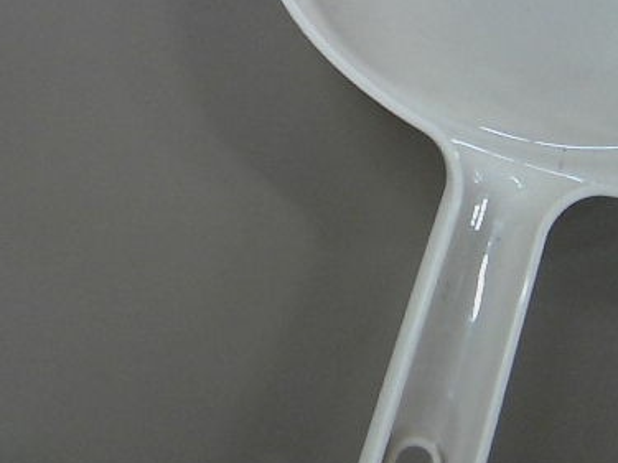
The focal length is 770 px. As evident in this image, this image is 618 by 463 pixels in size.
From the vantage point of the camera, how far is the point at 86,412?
295mm

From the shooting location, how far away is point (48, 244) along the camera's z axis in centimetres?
28.8

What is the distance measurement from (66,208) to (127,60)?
0.061 meters

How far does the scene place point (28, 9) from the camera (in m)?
0.279

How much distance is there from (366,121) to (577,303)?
10.4 cm

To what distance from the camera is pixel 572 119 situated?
0.285 meters

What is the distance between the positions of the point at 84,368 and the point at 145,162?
82 millimetres

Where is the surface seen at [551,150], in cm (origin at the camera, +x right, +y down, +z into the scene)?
(8.8, -3.0, 28.4)

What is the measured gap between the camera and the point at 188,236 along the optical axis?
28.9cm

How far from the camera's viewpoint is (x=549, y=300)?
0.293 meters

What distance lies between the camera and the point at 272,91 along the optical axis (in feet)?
0.930

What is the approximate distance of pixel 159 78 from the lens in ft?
0.926

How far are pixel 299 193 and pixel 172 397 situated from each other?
0.300 ft

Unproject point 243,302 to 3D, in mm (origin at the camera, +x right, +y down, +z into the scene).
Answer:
(-25, 27, 291)

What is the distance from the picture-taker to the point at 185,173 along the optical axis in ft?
0.939

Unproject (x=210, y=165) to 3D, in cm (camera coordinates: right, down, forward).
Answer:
(-3.7, -2.5, 28.6)

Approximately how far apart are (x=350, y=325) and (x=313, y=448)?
49 mm
